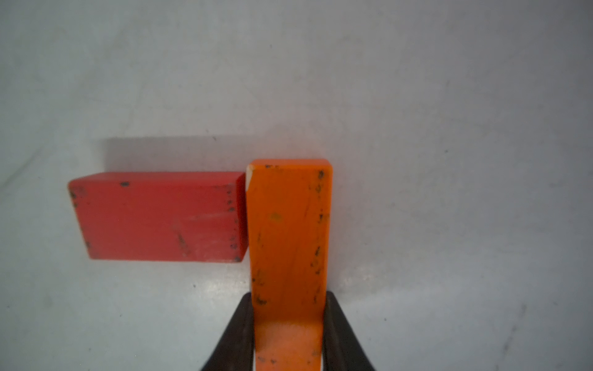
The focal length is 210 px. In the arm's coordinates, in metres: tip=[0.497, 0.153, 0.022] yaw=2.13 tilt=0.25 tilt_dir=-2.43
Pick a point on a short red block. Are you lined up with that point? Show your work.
Short red block: at (157, 215)
Where the gripper would land: (290, 304)
Offset right in the picture ~ -0.047 m
Offset up in the picture ~ 0.044 m
Picture right, in the arm's axes = (cos(yaw), sin(yaw)) = (cos(2.13), sin(2.13)) = (-0.531, 0.848)
Picture up, in the arm's axes = (-sin(yaw), cos(yaw)) = (-0.848, -0.531)
Move = offset right * picture right + offset up * picture up = -0.047 * (-0.531, 0.848) + 0.044 * (-0.848, -0.531) = (-0.012, -0.063) m
Goal = tip + move = (0.497, 0.153) + (-0.012, -0.063) = (0.485, 0.090) m
Length of the move = sqrt((-0.012)**2 + (-0.063)**2) = 0.064 m
Lined up (within 0.02 m)? 0.064 >= 0.02, so no
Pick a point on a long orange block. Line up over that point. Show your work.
Long orange block: at (288, 225)
Where the gripper would land: (290, 304)
Offset right in the picture ~ 0.000 m
Offset up in the picture ~ 0.043 m
Picture right, in the arm's axes = (cos(yaw), sin(yaw)) = (cos(2.13), sin(2.13)) = (-0.531, 0.848)
Picture up, in the arm's axes = (-sin(yaw), cos(yaw)) = (-0.848, -0.531)
Move = offset right * picture right + offset up * picture up = 0.000 * (-0.531, 0.848) + 0.043 * (-0.848, -0.531) = (-0.036, -0.023) m
Goal = tip + move = (0.497, 0.153) + (-0.036, -0.023) = (0.461, 0.130) m
Length of the move = sqrt((-0.036)**2 + (-0.023)**2) = 0.043 m
Lined up before the move (within 0.02 m)? 0.043 >= 0.02, so no
